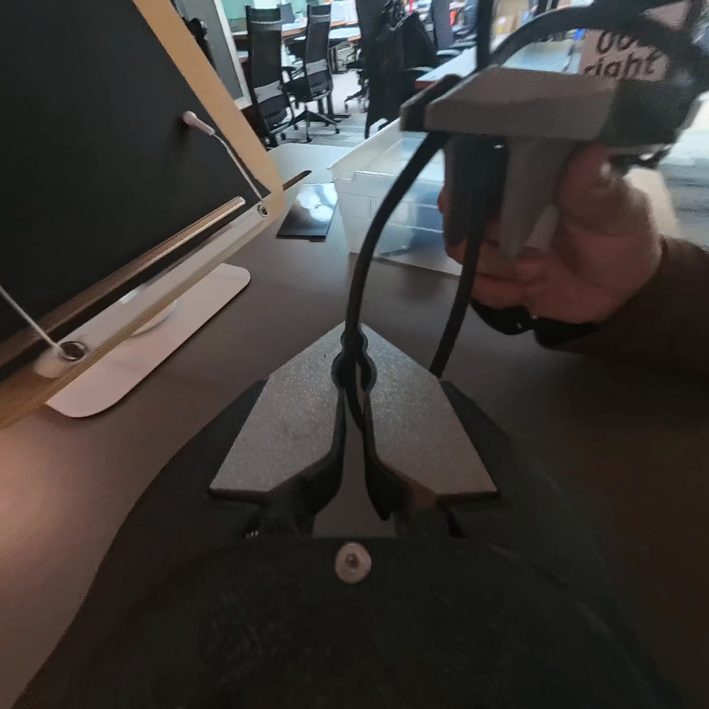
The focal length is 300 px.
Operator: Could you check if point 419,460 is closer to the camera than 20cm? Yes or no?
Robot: yes
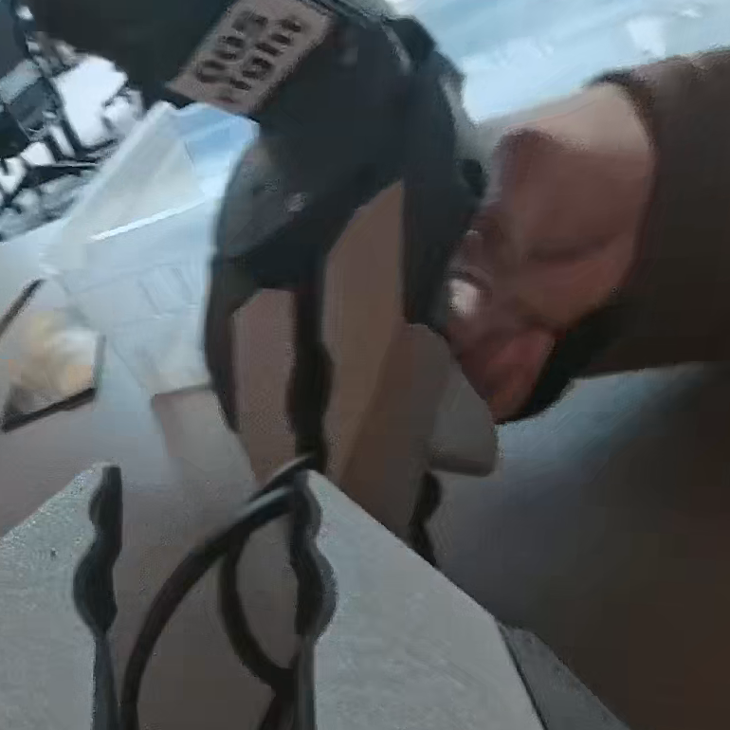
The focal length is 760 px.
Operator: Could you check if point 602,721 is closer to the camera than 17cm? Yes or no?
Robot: yes
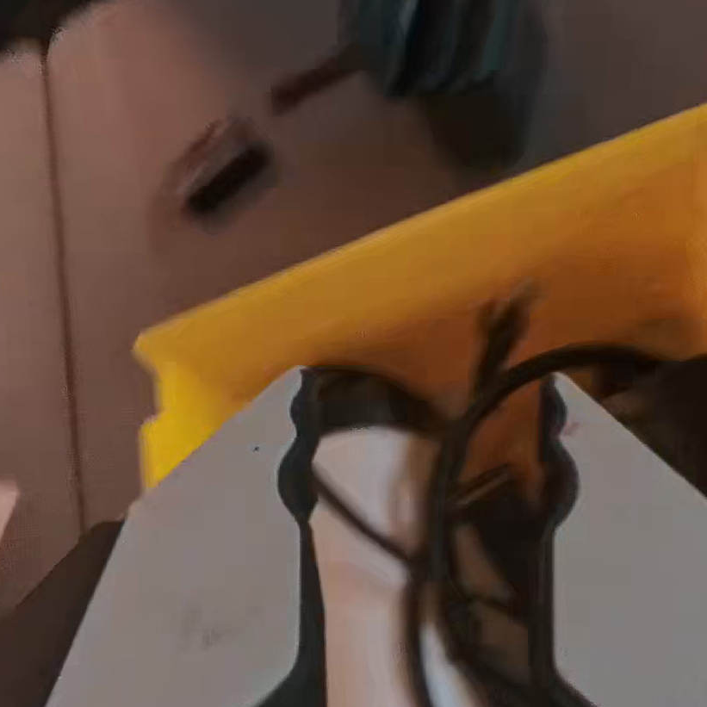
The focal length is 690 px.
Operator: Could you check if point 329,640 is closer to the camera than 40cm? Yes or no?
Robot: yes
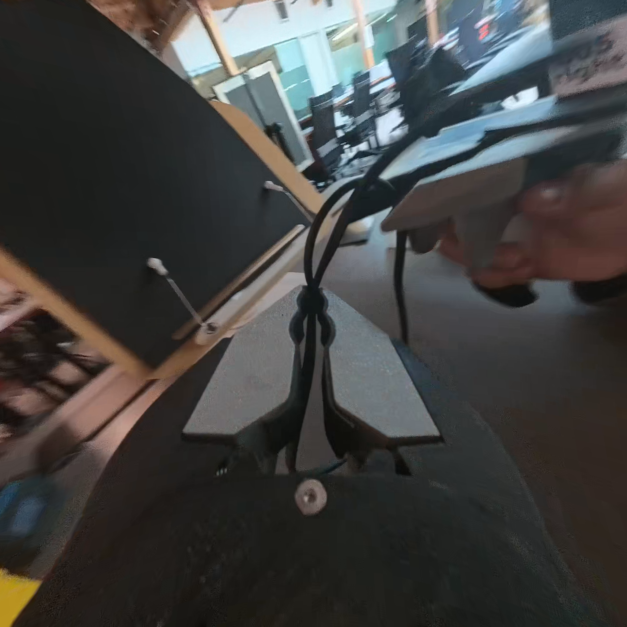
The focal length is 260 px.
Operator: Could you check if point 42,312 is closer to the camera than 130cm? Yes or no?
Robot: no
